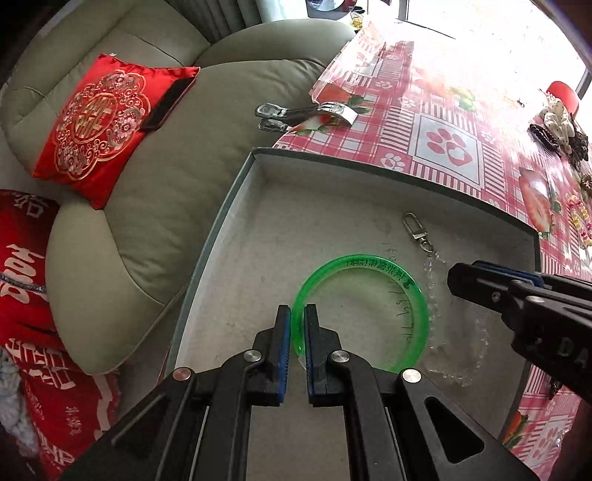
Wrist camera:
Tell me the distance between the metal clasp @ (416, 228) and the surface at (214, 98). Use inches. Reply in plain English. 16.3 in or so.
distance from camera to the surface at (204, 178) in inches? Reply in plain English. 12.0 in or so.
Distance of the surface at (228, 187) from the lens in inches? Reply in plain English. The camera is 12.6 in from the surface at (228, 187).
What is the depth value of the shallow grey box @ (259, 222) in inches? Reply in plain English. I'd estimate 5.9 in.
The metal clip @ (296, 115) to the shallow grey box @ (259, 222), how far in inches? Reply in plain English. About 4.8 in, straight-line.
What is the direct line distance between the surface at (204, 178) and the surface at (293, 198) in inches? Reply in plain English. Best guess: 8.5 in.
